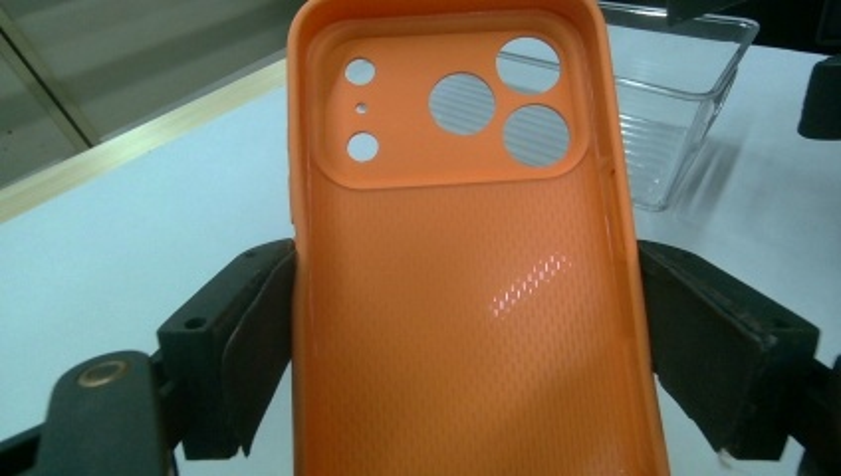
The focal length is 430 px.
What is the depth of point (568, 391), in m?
0.09
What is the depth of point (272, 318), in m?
0.08
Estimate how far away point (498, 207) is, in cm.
9.1
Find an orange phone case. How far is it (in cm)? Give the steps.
Position in the image: (471, 361)
Opposite edges: (297, 240), (634, 235)
Apparent size = √((634 − 297)² + (240 − 235)²) = 337 px
True size ≈ 6.6 cm
Depth = focal length × true size / apparent size = 430 × 6.6 / 337 = 8.4 cm
